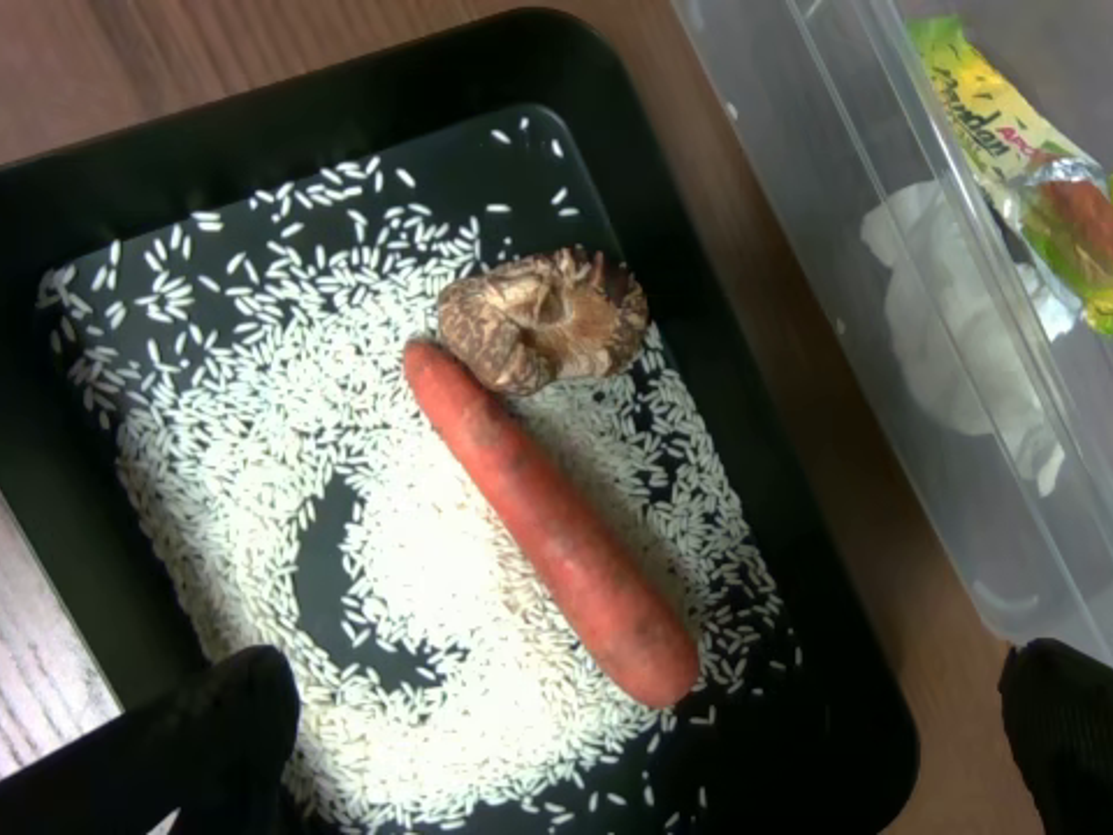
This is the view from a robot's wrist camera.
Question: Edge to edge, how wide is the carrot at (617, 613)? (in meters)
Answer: That'd be about 0.023m.

